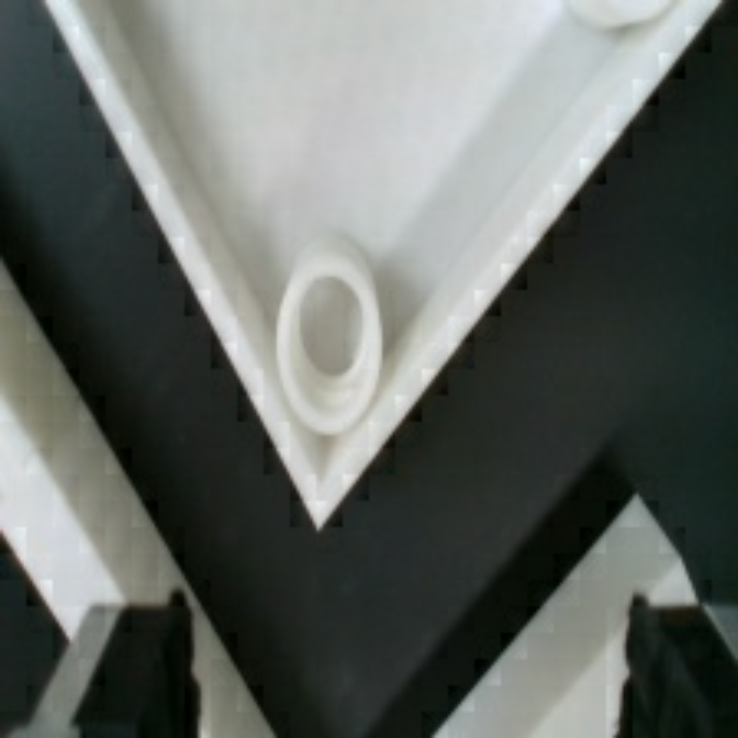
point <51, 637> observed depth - 20.3cm
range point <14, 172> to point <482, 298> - 15.2cm
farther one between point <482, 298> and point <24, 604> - point <24, 604>
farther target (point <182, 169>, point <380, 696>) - point <380, 696>
